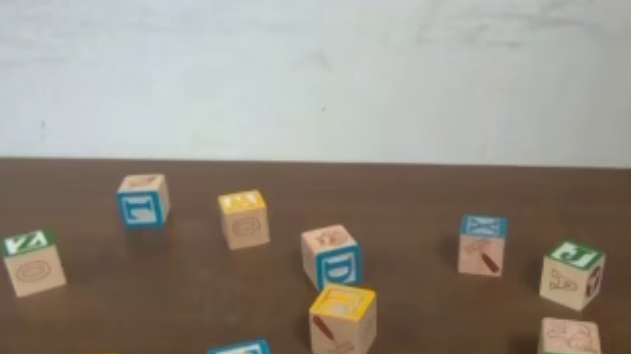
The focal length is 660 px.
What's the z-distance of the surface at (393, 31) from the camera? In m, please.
0.583

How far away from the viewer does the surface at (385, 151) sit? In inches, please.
24.8

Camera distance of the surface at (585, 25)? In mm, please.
555

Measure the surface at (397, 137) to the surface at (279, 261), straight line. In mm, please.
200

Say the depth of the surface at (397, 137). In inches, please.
24.5

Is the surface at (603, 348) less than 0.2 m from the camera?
No.

